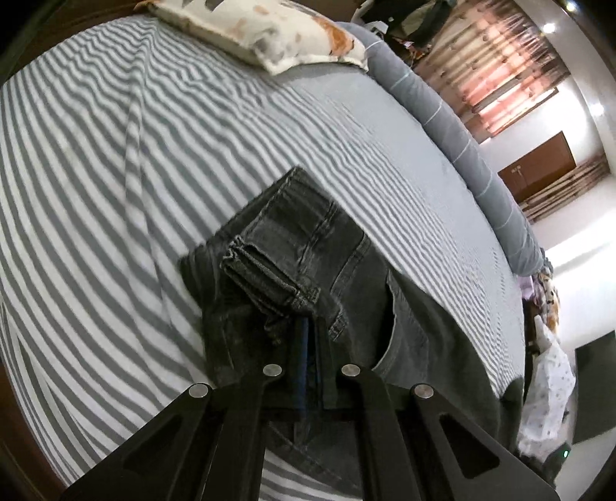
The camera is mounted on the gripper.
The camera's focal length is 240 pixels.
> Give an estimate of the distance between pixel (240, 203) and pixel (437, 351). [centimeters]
I'd say 26.8 cm.
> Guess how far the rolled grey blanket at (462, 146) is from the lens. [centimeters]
Maybe 73.9 cm.
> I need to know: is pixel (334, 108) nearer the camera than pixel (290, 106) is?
No.
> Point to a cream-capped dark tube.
I don't see the cream-capped dark tube anywhere in the frame.
